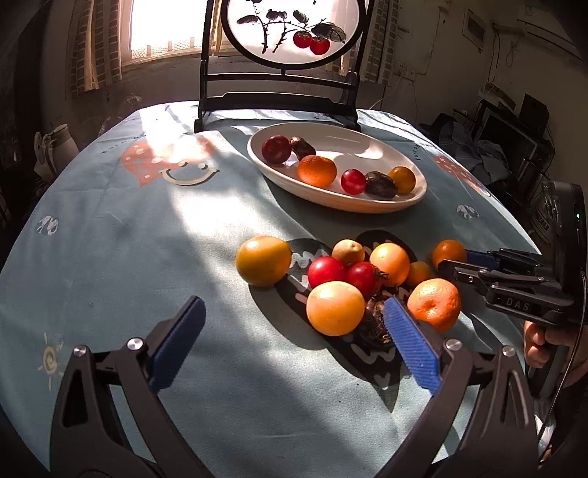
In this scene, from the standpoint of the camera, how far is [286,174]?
0.283 metres

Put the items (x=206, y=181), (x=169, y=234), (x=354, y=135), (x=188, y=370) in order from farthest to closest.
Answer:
(x=354, y=135)
(x=206, y=181)
(x=169, y=234)
(x=188, y=370)

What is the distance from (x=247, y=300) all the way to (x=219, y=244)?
60 millimetres

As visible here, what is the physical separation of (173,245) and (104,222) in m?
0.100

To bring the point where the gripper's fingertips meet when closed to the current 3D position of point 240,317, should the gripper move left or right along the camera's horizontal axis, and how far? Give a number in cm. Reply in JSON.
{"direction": "left", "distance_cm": 3.8}

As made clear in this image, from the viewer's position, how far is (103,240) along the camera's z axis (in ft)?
0.554

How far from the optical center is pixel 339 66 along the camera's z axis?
0.810 metres

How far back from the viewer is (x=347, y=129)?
15.38 inches

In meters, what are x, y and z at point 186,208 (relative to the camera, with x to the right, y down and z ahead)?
(-0.115, -0.027, 0.221)

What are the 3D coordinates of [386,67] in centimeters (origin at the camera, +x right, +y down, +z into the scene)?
(43.7, -78.8, 79.5)

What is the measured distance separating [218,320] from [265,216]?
0.116 meters

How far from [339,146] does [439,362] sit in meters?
0.384

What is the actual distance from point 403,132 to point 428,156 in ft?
0.482

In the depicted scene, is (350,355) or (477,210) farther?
(477,210)

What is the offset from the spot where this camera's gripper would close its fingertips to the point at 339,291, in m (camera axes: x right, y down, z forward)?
(0.029, 0.003, 0.010)

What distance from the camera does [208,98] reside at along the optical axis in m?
0.404

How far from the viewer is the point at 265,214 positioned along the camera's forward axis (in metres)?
0.229

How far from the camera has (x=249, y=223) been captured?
0.716 ft

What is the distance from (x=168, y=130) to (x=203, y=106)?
86mm

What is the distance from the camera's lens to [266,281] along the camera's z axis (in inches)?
6.34

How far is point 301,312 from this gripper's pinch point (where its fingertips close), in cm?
4.1

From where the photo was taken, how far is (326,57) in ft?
1.235

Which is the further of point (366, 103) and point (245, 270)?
point (366, 103)

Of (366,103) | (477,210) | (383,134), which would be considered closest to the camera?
(477,210)

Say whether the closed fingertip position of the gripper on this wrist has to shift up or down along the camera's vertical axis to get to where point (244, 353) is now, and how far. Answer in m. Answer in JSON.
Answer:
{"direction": "down", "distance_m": 0.045}

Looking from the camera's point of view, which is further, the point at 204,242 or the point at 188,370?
the point at 204,242

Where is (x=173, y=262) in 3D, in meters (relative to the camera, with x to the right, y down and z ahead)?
(-0.104, 0.025, 0.173)
